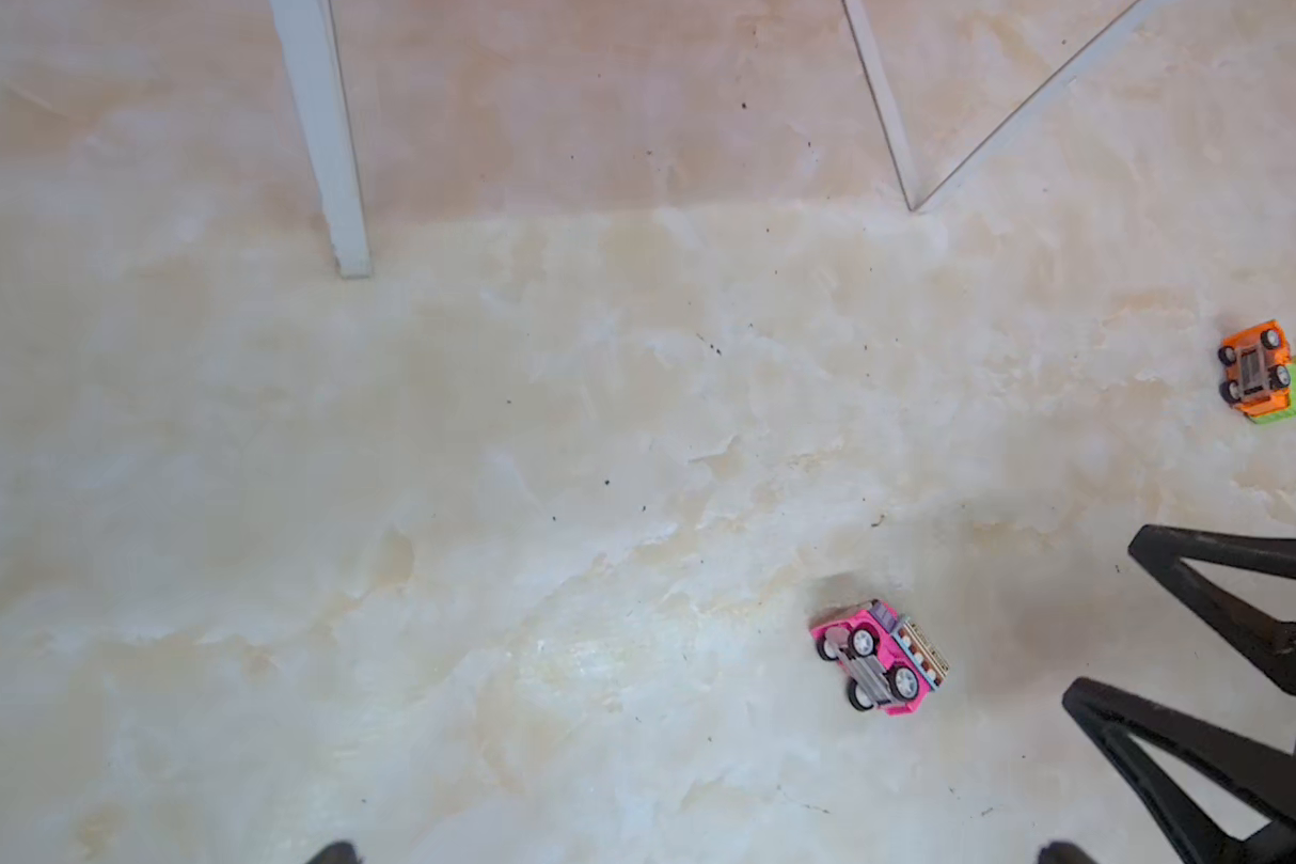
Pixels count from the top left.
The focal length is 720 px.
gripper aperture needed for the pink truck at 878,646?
Approximately 3.6 cm.
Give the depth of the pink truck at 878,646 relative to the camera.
About 29.5 cm.
